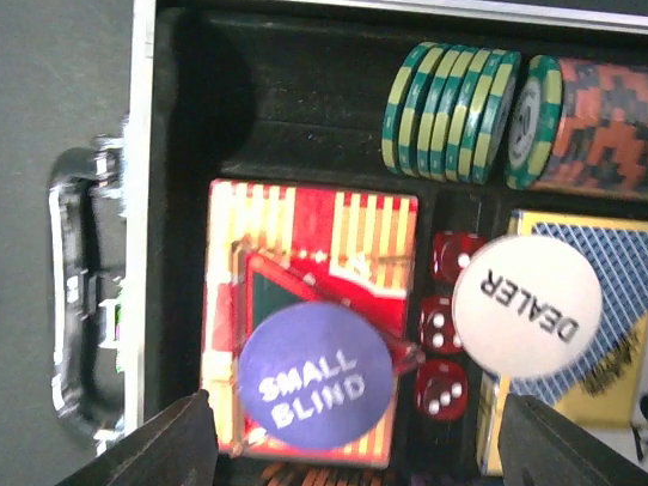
Looking through the camera, the red card deck at column 307, row 244 is about 5.8in away.
To point right at the red card deck at column 307, row 244, the image-frame shift for the gripper is up.
The white dealer button sits 5.8in from the camera.
Measured at the fingertips, my distance to the blue deck at column 617, row 328 is 4.1in.
Horizontally, the red card deck at column 307, row 244 is offset from the gripper to the left.
